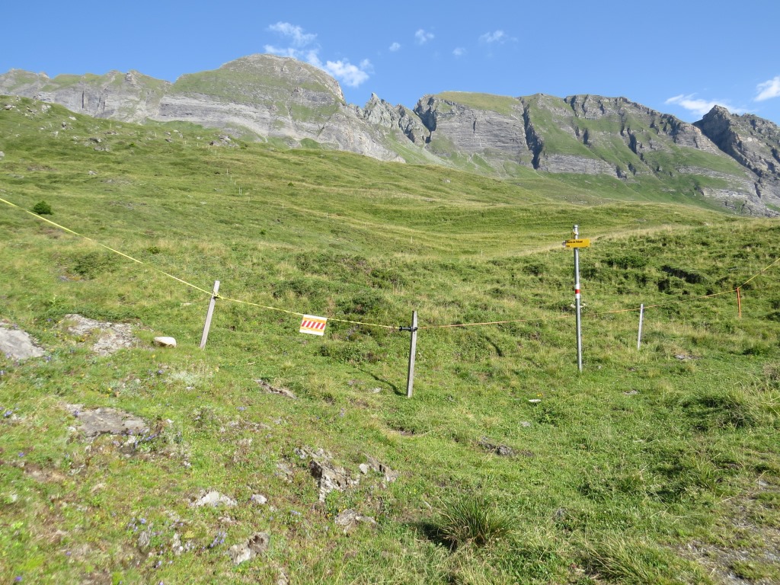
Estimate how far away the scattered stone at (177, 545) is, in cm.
506.6
